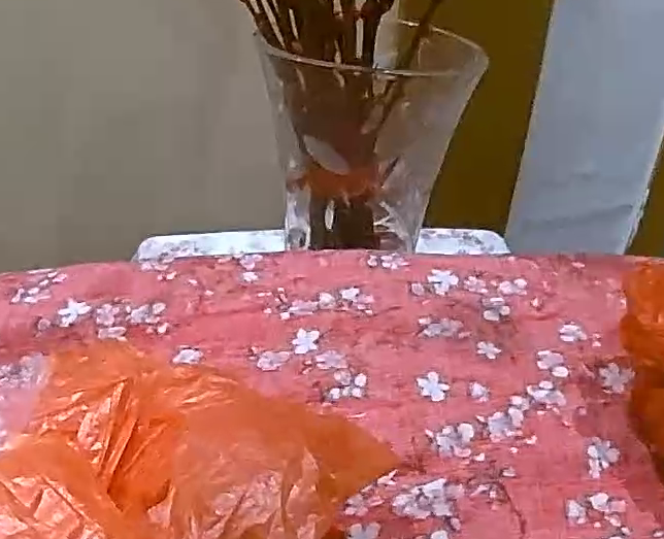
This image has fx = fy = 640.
**Which is the more faraway one, point <487, 337> or point <440, 531>?**
point <487, 337>

**How big is the depth gap between point <570, 172> and point <398, 283> (centimetres)?**
54.6

**Please determine how far apart point <491, 322> and point <570, 172> are. [centimetres]**
63.0

**How far back from the lens is point <462, 394> (centimetres)?**
18.3

**Please give distance of point <487, 337> from point <104, 245>. [centimetres]**
67.6

**Find which of point <104, 245> and point <491, 322> lies farther from the camera.**
point <104, 245>

